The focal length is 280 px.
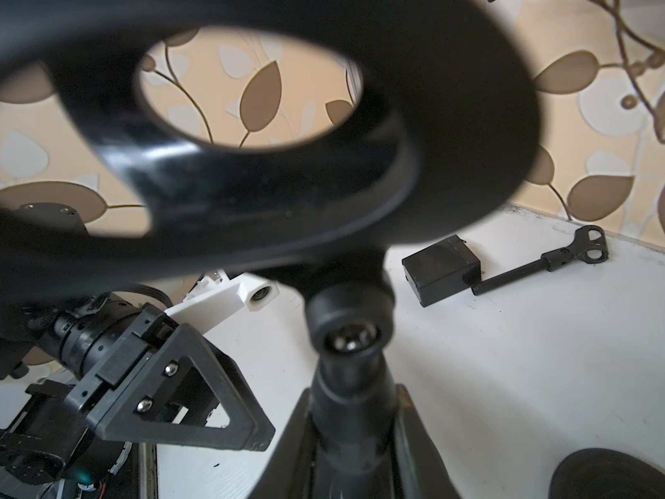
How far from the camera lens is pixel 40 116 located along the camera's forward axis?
0.49 m

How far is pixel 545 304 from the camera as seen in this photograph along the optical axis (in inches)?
14.45

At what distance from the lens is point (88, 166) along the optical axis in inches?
21.53

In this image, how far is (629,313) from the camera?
322mm

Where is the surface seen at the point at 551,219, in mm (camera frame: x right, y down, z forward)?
(380, -48, 460)

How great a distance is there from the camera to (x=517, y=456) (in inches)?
10.77

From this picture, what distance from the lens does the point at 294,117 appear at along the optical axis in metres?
0.69

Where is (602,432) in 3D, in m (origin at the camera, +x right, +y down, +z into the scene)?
(0.265, 0.167, 0.261)

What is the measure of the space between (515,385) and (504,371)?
0.02 metres

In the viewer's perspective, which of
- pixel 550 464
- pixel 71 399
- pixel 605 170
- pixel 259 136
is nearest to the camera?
pixel 71 399

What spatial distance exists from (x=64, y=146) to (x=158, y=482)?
1.764 ft

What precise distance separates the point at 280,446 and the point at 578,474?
12.53 inches

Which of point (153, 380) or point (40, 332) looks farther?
point (40, 332)

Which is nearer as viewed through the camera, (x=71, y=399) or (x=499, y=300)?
(x=71, y=399)

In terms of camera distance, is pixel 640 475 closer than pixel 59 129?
Yes

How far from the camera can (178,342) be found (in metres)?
0.18

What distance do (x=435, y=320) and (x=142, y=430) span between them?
357 millimetres

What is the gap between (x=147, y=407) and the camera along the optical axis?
0.572 ft

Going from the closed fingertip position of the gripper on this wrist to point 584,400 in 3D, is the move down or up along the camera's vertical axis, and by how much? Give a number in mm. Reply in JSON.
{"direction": "down", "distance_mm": 100}

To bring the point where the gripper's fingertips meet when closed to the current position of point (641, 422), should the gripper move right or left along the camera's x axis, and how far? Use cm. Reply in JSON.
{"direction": "right", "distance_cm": 29.3}

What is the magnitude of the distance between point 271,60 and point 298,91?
8.2 centimetres

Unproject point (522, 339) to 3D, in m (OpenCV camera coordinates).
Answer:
(0.246, 0.107, 0.347)

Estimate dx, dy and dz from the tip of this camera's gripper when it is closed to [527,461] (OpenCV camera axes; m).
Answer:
(0.187, 0.146, 0.173)

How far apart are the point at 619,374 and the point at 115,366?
0.46 meters

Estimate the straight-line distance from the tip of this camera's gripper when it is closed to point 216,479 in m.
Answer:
0.39

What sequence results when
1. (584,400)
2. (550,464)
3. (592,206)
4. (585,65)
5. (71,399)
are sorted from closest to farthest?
(71,399), (550,464), (584,400), (585,65), (592,206)

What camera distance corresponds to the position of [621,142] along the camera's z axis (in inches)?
14.05
